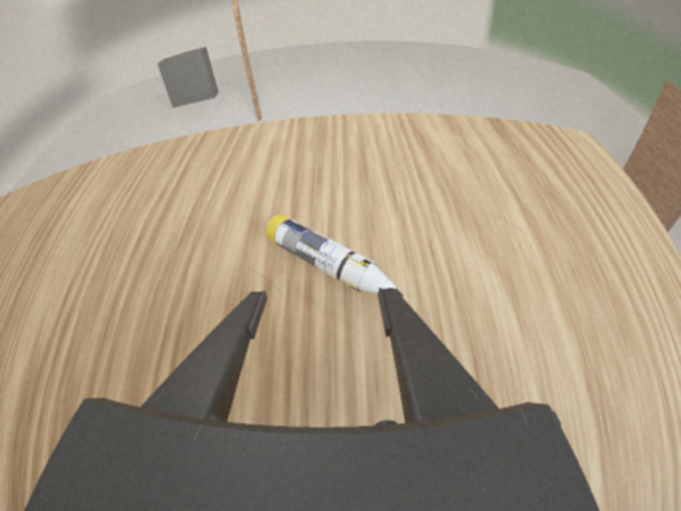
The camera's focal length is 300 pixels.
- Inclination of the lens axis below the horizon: 53 deg
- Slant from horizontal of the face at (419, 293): 0 deg
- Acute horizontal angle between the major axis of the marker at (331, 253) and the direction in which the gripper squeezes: 36 deg
